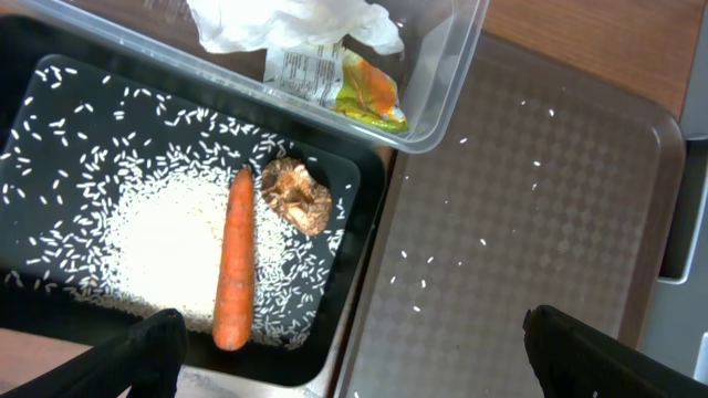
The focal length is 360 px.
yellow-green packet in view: Yes.
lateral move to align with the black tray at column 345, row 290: 0.9 cm to the left.
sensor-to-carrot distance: 26.3 cm.
